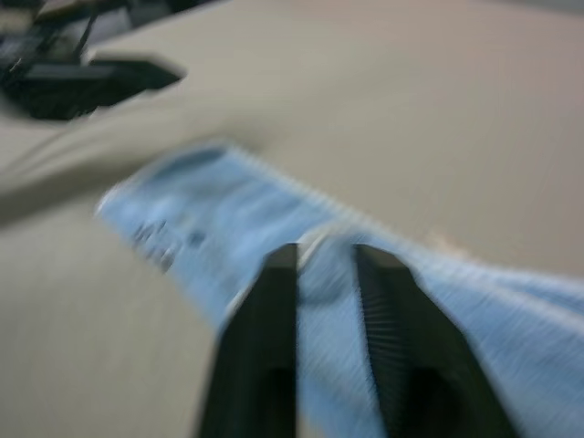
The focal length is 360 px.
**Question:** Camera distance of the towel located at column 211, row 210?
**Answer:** About 24.4 cm.

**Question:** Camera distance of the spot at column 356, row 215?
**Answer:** About 22.4 cm.

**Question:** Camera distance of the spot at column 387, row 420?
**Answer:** About 7.0 cm.

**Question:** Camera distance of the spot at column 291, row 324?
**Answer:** About 6.6 cm.

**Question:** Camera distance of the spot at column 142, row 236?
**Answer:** About 23.9 cm.

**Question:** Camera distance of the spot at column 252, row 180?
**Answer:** About 25.9 cm.

